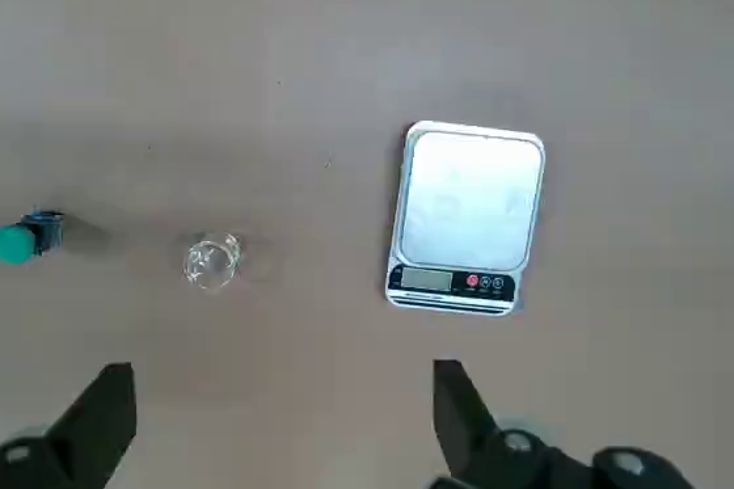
Input: If the green button stays put, must the gripper move to the right to align with it?
1. Yes
2. No
Output: 2
Input: In the camera image, which side of the scale near (x=469, y=186) is the hand on: right or left?
1. left
2. right
Output: 1
Input: gripper goes 200 mm forward, fingertips past the scale near (x=469, y=186)?
1. Yes
2. No
Output: 2
